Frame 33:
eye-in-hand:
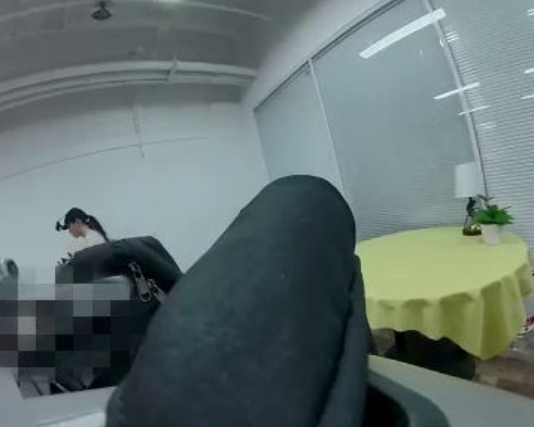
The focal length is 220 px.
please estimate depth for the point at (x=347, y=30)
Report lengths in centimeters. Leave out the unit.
150

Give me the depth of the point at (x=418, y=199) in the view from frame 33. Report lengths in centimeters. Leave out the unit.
135

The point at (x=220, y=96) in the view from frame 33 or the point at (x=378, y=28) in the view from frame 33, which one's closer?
point at (x=378, y=28) in the view from frame 33

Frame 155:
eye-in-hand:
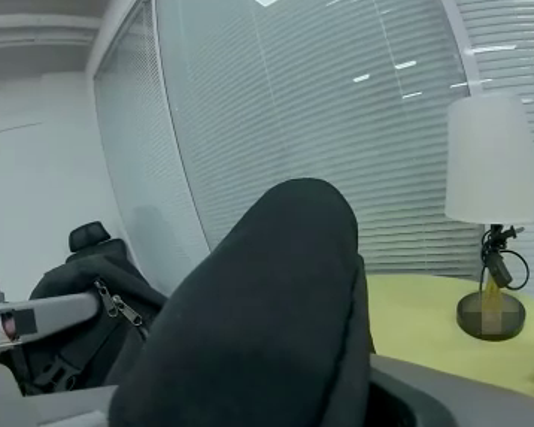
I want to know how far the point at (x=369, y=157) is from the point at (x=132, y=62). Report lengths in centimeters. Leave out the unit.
149

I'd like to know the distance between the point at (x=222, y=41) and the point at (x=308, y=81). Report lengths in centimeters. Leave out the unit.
42

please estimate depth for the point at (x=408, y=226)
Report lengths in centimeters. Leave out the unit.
53

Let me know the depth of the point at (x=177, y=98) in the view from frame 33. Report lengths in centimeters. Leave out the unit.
267

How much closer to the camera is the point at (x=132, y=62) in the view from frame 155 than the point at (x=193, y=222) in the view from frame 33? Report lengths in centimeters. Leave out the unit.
138

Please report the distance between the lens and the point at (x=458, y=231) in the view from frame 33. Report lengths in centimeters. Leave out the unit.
101

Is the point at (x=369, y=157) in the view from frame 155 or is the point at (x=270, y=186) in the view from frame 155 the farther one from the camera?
point at (x=270, y=186) in the view from frame 155

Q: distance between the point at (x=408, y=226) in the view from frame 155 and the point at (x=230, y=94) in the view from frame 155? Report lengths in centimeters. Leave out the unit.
74

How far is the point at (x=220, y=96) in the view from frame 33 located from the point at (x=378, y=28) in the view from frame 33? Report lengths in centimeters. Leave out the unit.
214

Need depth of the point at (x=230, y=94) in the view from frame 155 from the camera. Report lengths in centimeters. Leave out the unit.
79

